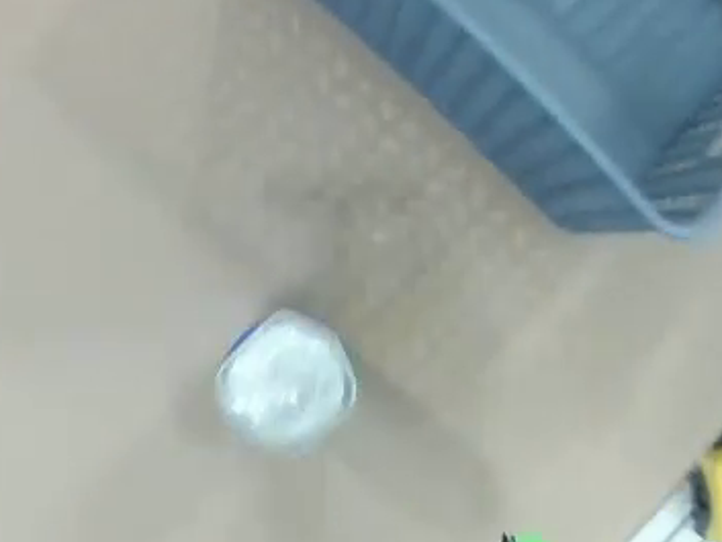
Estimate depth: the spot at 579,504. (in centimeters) 42.1 cm
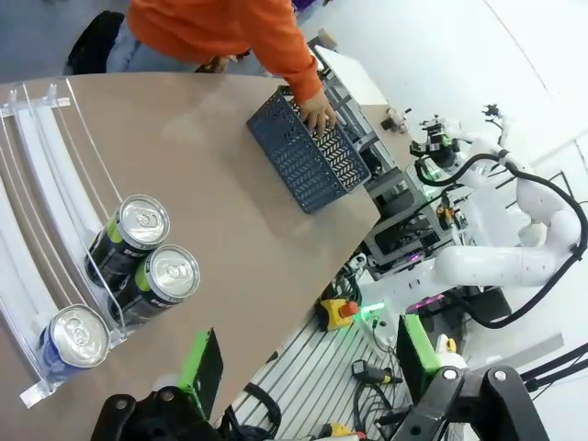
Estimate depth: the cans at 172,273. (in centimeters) 29.6 cm
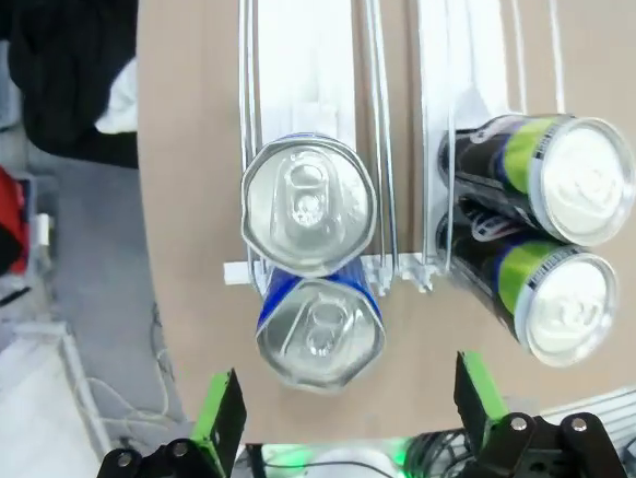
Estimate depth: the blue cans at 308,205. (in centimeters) 14.1 cm
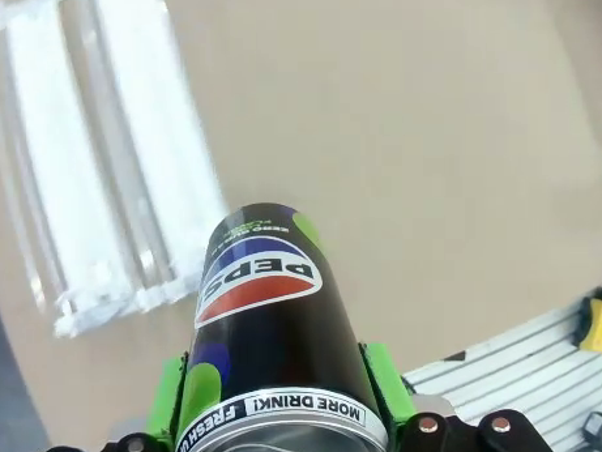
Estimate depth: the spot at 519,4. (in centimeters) 50.6 cm
